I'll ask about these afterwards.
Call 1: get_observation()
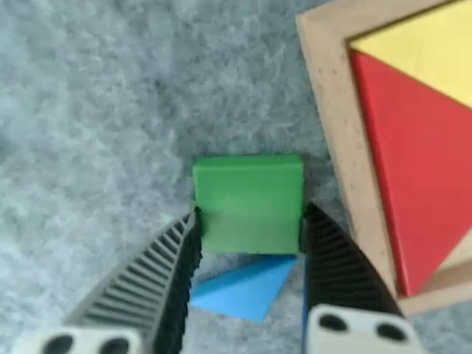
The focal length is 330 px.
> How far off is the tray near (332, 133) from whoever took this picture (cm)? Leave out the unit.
9.8
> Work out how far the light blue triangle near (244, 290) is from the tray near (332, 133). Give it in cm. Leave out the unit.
6.4
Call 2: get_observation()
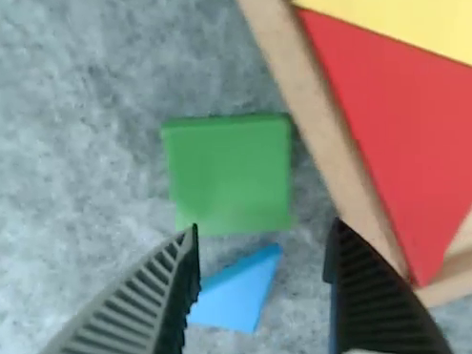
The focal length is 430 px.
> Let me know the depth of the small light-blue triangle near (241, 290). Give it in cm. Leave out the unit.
13.5
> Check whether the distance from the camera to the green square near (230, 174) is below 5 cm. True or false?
false
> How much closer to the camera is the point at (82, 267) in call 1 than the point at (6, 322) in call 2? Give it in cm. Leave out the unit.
2.5
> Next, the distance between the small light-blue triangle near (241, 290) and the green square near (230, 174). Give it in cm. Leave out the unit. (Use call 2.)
4.0
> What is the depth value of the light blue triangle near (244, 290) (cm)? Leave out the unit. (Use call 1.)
12.1
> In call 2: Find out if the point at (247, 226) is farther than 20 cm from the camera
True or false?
false
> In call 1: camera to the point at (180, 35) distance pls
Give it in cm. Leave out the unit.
9.2
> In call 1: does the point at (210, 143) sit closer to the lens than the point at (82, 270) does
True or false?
true
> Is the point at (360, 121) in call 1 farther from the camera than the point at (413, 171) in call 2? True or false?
false
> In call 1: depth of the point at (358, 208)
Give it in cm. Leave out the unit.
10.9
